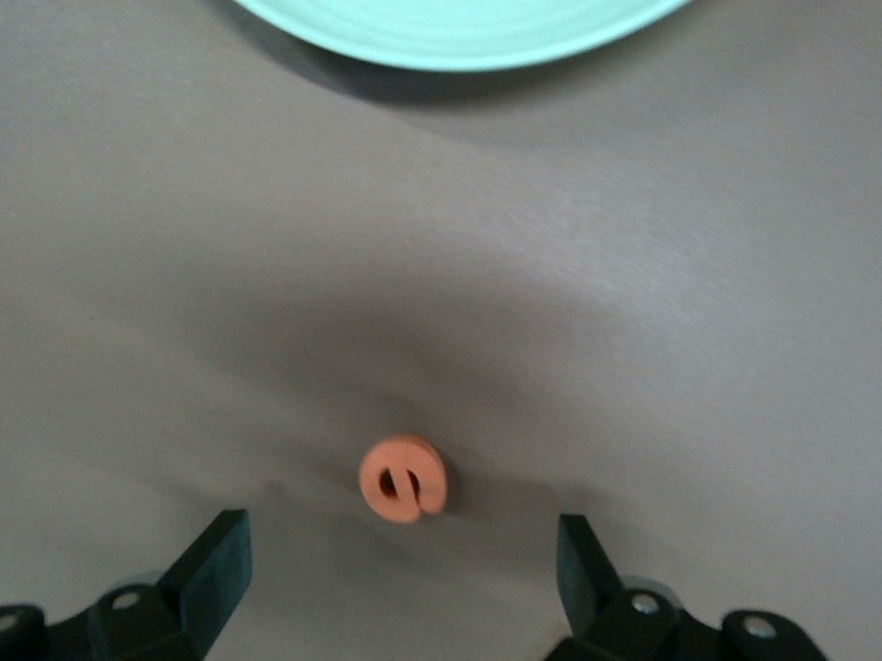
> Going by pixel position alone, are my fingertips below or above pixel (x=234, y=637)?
above
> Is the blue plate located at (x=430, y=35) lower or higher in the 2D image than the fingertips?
higher
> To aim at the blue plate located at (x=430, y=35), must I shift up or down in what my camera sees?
up
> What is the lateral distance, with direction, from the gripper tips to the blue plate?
0.7 cm to the right
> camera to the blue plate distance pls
14.4 cm
